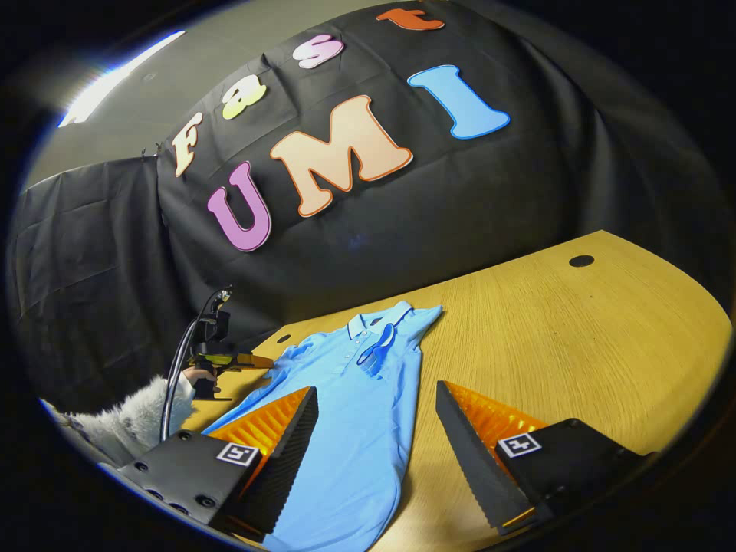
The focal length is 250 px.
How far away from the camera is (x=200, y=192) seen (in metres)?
0.758

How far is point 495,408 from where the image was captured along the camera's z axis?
95 millimetres

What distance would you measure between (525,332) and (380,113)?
662 mm

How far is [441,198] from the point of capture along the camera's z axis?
0.559 metres

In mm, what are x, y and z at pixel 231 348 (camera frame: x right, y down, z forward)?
(-260, 154, 397)

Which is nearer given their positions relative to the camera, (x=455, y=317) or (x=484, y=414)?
(x=484, y=414)

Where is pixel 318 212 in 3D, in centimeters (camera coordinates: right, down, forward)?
(-14.2, -20.6, 67.3)

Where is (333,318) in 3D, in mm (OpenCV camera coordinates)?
(-108, 149, 743)

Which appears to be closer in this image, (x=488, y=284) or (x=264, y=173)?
(x=488, y=284)

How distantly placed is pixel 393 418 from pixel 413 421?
0.025m

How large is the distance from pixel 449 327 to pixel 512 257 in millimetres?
319

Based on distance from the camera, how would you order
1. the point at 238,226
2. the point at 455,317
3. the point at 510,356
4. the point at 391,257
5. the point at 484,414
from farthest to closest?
1. the point at 238,226
2. the point at 391,257
3. the point at 455,317
4. the point at 510,356
5. the point at 484,414

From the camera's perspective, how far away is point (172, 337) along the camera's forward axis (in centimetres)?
76.4

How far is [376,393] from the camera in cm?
29.9

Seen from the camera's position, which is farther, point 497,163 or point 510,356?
point 497,163

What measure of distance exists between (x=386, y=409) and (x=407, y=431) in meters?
0.055

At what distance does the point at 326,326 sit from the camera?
0.696 metres

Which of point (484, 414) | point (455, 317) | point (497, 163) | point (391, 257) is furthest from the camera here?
point (391, 257)

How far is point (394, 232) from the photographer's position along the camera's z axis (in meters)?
0.630

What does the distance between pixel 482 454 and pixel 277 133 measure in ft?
2.885

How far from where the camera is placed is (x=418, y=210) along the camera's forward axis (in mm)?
589

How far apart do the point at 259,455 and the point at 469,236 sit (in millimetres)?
618

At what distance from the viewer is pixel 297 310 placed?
2.715ft
